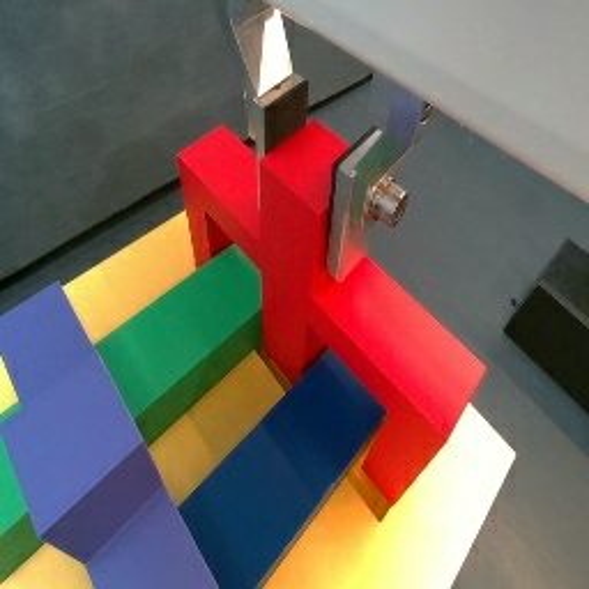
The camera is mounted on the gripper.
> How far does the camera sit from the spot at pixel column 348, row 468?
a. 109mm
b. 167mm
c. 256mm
b. 167mm
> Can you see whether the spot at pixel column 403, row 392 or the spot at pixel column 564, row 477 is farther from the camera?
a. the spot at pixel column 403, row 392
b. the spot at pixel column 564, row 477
b. the spot at pixel column 564, row 477
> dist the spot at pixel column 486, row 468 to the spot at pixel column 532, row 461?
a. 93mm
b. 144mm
a. 93mm
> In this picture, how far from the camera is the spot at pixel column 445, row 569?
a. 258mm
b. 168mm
b. 168mm
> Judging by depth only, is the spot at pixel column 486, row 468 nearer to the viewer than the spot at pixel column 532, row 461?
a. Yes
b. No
a. Yes
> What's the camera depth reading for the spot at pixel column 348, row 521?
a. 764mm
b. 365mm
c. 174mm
c. 174mm
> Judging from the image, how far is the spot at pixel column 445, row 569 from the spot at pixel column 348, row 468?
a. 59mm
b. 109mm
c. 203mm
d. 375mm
a. 59mm
